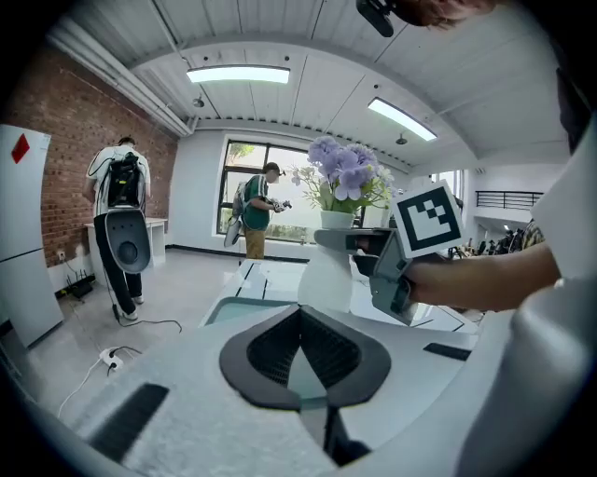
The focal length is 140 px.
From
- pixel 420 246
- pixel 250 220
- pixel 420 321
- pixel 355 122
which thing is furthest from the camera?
pixel 355 122

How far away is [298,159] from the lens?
9.851 feet

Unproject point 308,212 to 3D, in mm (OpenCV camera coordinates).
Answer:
(215, -568, 3237)

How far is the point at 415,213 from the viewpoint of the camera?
11.2 cm

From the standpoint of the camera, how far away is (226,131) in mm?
2354

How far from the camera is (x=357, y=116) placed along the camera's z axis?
187.4 centimetres

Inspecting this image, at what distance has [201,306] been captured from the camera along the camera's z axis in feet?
4.189

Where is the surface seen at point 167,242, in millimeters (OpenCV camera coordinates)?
(-2882, 121, 2428)

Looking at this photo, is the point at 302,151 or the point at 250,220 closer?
the point at 250,220

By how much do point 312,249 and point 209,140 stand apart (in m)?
3.277

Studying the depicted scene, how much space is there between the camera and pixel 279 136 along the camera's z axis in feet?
8.449

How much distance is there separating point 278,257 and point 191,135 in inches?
131.74

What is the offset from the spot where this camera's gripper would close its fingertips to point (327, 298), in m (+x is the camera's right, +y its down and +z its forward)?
(0.035, 0.039, 0.089)

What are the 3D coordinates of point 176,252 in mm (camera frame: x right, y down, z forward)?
(-2548, 329, 2392)

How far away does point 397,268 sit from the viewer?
5.06 inches

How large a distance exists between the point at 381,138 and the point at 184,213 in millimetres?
4402

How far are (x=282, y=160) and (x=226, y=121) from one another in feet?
4.842

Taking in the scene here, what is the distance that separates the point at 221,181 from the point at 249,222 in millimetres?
1868

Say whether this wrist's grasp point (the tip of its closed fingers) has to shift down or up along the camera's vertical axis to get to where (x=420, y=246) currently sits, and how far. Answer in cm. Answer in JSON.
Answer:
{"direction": "up", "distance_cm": 4.5}

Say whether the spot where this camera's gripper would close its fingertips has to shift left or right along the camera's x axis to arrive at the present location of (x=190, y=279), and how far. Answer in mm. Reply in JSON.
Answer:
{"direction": "left", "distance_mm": 1551}

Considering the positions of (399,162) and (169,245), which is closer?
(169,245)

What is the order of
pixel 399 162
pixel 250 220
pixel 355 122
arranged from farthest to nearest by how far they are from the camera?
1. pixel 399 162
2. pixel 355 122
3. pixel 250 220

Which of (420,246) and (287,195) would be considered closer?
(420,246)

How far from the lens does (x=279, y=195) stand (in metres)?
3.049

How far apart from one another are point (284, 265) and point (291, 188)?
2.718 metres

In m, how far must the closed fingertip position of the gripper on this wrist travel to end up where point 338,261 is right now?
0.110

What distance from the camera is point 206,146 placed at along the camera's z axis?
2341 mm
